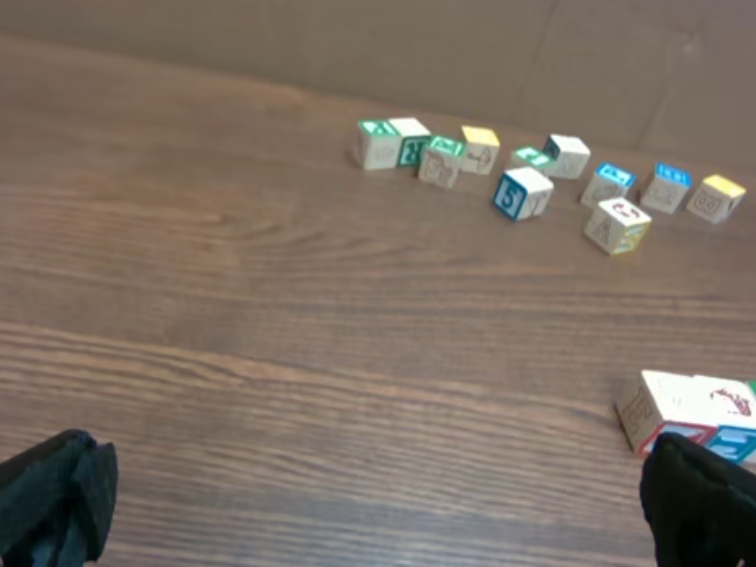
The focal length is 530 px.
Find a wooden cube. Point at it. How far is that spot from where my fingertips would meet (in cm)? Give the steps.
Where the fingertips would meet: at (354, 463), depth ~ 9.5 cm
Wooden cube: at (719, 196), depth ~ 47.3 cm
Forward = object depth - fingertip depth = 47.3 - 9.5 = 37.8 cm
Right of the fingertips ~ 32.4 cm
Down from the fingertips ~ -10.4 cm
Total distance = sqrt(forward**2 + right**2 + down**2) = sqrt(37.8**2 + 32.4**2 + (-10.4)**2) = 50.9 cm
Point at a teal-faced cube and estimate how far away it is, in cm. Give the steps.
Location: (443, 152)
Edges: (436, 183), (448, 137)
Size in the image = sqrt((448 - 436)**2 + (183 - 137)**2) = 48 px
Physical size ~ 4.0 cm
Distance from the camera = focal length * physical size / size in the image = 530 * 4.0 / 48 = 44.2 cm
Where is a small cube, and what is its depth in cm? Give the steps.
Location: (523, 191)
Edges: (512, 217), (533, 169)
Size in the image = sqrt((533 - 512)**2 + (217 - 169)**2) = 52 px
Physical size ~ 4.2 cm
Distance from the camera = focal length * physical size / size in the image = 530 * 4.2 / 52 = 42.8 cm
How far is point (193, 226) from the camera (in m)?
0.352
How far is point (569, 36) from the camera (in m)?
0.532
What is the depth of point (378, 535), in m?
0.218
